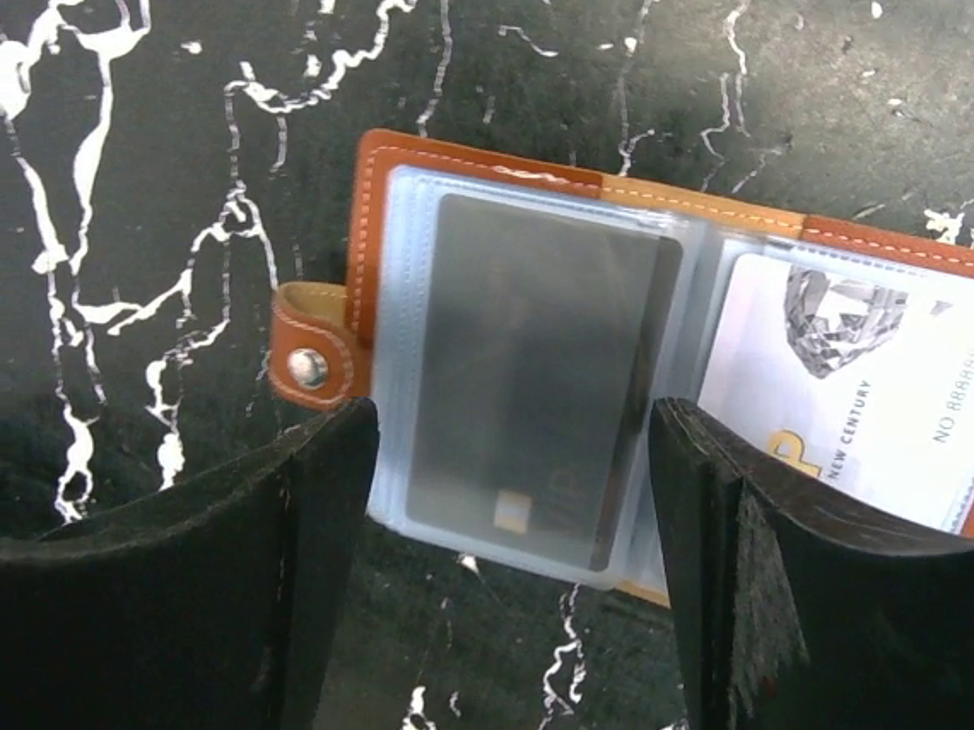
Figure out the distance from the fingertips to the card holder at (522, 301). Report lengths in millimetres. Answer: 24
